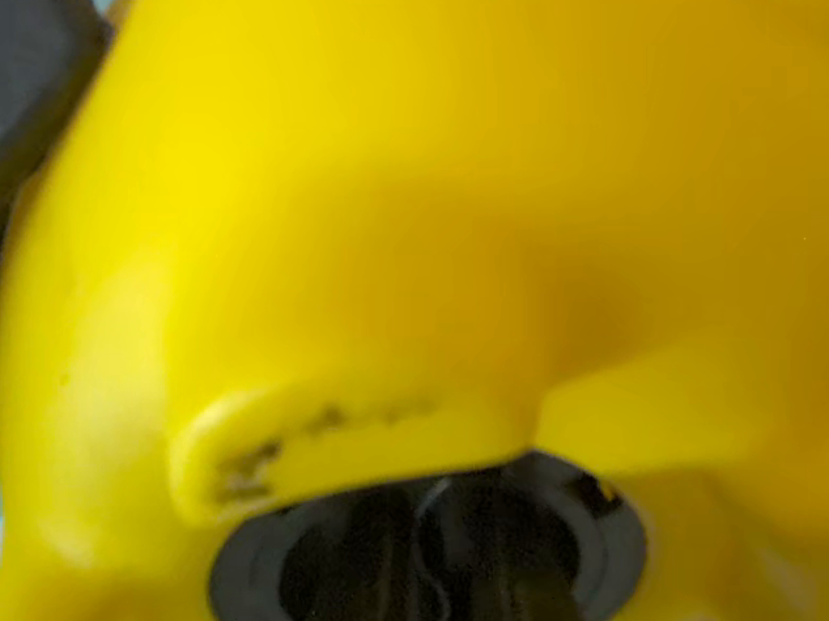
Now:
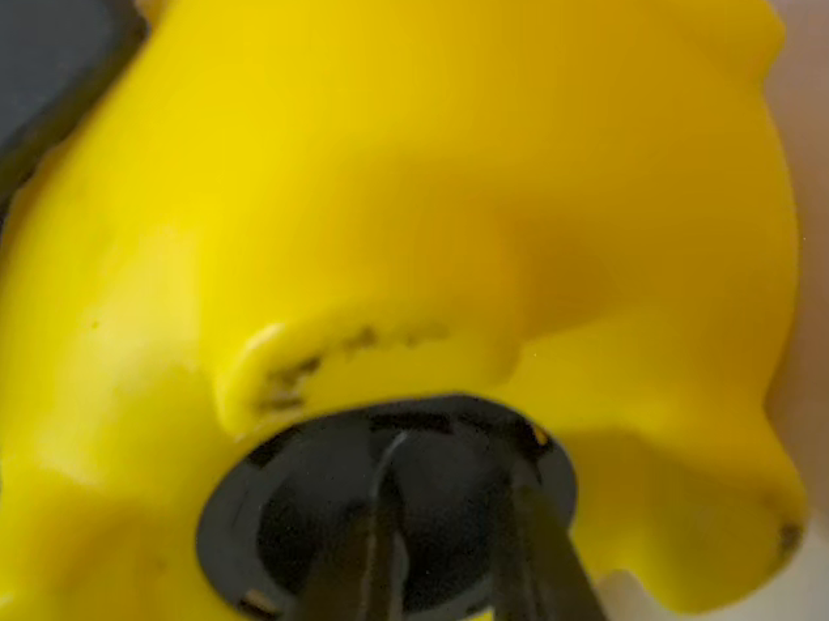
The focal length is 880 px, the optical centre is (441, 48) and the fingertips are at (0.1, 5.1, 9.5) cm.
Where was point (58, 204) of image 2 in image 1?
[31, 245]
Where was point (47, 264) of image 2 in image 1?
[23, 313]
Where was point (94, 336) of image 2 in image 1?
[69, 394]
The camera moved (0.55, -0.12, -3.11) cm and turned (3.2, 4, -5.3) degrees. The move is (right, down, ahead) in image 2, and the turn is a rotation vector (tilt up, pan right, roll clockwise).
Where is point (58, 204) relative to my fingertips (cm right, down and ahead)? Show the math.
Same point in image 1: (31, 245)
Lens distortion: small
Corrected for the turn = (31, 245) rotated by (-3.2, -4, 5.3) degrees = (-72, 262)
Parallax in x = -72 − 58 = -130 px
Pixels from centre = -72 − 441 = -513 px
Depth = (focal length × move right − pixels from centre × move ahead) / parallax = (880 × 0.55 − (-513) × (-3.11)) / (-130) = (484 − 1595.43) / (-130) = -1111.43 / (-130) = 8.5 cm
Right of the camera = (x − centre x) × depth / focal length = (58 − 441) × 8.5 / 880 = -3.7 cm
Down from the camera = (y − centre y) × depth / focal length = (204 − 48) × 8.5 / 880 = 1.5 cm
Offset = (right, down, depth) − fingertips = (-3.7, 1.5, 8.5) − (0.1, 5.1, 9.5) = (-3.8, -3.6, -1.0) cm
Would closing now pinch that exact spot? no
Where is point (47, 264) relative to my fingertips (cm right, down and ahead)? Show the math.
Same point in image 1: (23, 313)
Lens distortion: small
Corrected for the turn = (23, 313) rotated by (-3.2, -4, 5.3) degrees = (-90, 334)
Parallax in x = -90 − 47 = -137 px
Pixels from centre = -90 − 441 = -531 px
Depth = (focal length × move right − pixels from centre × move ahead) / parallax = (880 × 0.55 − (-531) × (-3.11)) / (-137) = (484 − 1651.41) / (-137) = -1167.41 / (-137) = 8.5 cm
Right of the camera = (x − centre x) × depth / focal length = (47 − 441) × 8.5 / 880 = -3.8 cm
Down from the camera = (y − centre y) × depth / focal length = (264 − 48) × 8.5 / 880 = 2.1 cm
Offset = (right, down, depth) − fingertips = (-3.8, 2.1, 8.5) − (0.1, 5.1, 9.5) = (-3.9, -3.0, -1.0) cm
Would closing now pinch that exact spot? no
